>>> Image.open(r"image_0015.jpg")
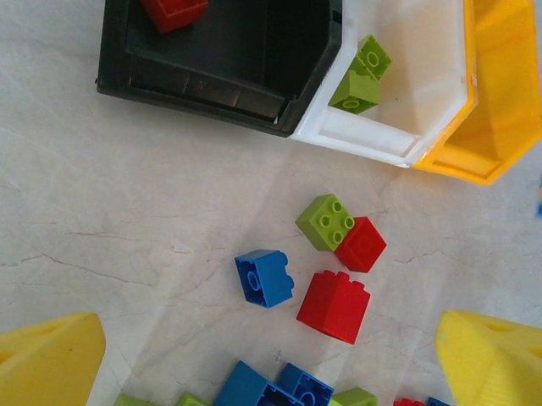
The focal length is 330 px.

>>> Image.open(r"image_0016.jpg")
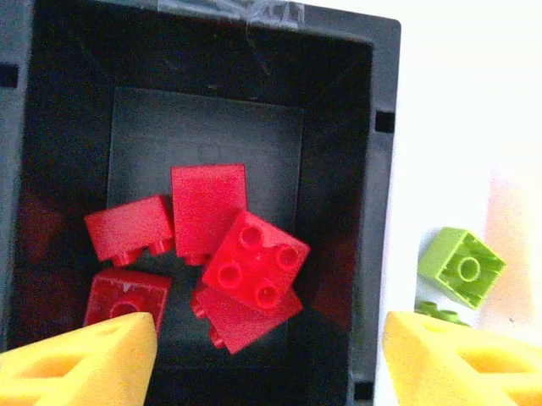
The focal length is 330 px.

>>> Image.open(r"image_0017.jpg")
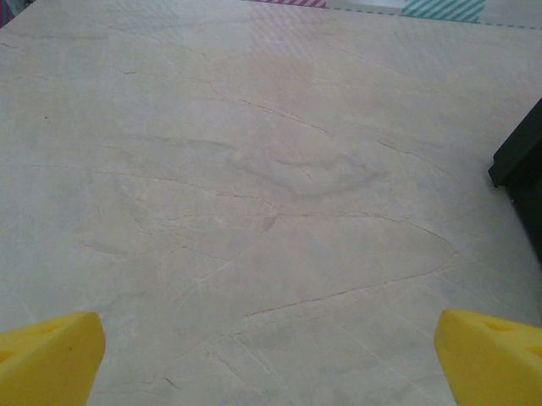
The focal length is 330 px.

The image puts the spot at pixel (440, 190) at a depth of 20.4 centimeters.
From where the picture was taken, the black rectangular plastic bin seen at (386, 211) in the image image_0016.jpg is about 11.0 centimeters away.
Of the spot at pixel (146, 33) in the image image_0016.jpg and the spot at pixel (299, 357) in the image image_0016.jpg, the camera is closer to the spot at pixel (146, 33) in the image image_0016.jpg.
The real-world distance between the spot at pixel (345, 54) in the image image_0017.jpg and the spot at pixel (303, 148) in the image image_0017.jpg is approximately 13.5 centimeters.
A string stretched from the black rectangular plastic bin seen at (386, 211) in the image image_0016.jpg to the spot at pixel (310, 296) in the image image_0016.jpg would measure 5.8 centimeters.
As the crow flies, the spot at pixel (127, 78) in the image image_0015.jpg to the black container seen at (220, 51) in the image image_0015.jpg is 9.1 centimeters.
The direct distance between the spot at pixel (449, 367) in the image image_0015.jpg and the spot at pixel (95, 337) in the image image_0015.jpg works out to 9.6 centimeters.
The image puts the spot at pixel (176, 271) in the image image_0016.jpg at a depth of 17.2 centimeters.
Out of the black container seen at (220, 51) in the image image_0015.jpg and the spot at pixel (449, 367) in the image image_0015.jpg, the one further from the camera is the black container seen at (220, 51) in the image image_0015.jpg.
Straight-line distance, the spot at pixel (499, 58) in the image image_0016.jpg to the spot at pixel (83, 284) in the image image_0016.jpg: 26.3 centimeters.
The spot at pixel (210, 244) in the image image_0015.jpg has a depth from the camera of 22.1 centimeters.
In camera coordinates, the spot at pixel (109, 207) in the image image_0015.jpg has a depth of 19.4 centimeters.
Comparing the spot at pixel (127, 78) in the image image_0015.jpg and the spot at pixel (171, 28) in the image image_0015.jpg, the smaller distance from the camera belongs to the spot at pixel (127, 78) in the image image_0015.jpg.
